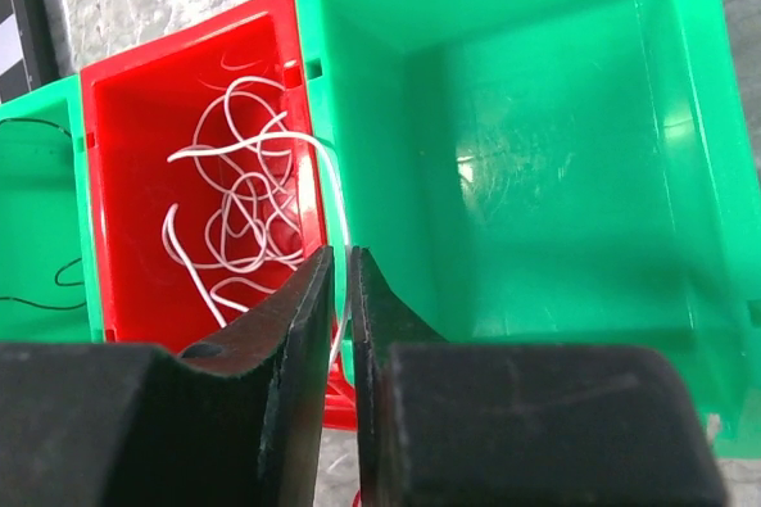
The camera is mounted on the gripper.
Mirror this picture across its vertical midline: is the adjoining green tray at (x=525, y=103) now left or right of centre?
Left
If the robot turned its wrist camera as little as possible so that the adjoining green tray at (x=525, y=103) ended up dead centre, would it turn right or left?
Right
